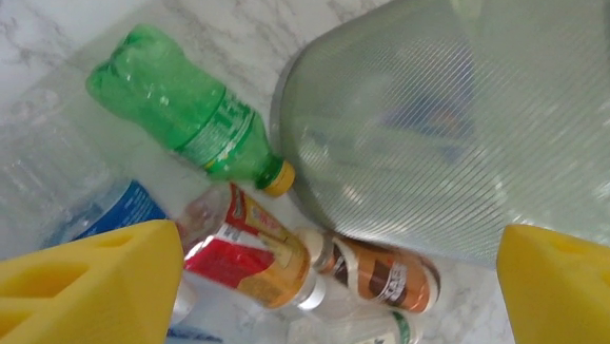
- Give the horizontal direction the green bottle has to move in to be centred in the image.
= right
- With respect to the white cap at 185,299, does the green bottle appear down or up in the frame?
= up
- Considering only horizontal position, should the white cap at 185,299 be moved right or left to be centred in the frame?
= right
